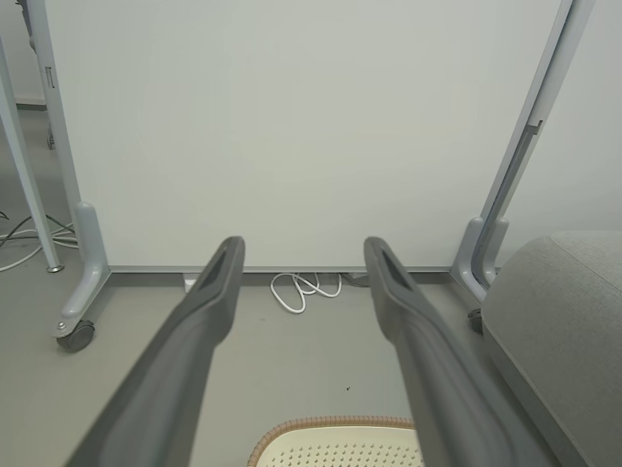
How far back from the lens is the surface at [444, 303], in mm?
It's 874mm away.
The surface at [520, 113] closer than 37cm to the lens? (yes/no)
No.
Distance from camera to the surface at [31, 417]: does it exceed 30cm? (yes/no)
Yes.
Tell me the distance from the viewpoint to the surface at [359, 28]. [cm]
Depth: 56.7cm.
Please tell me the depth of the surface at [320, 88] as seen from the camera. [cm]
It's about 61.3cm away.
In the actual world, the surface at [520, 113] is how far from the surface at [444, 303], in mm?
Straight line: 513mm.
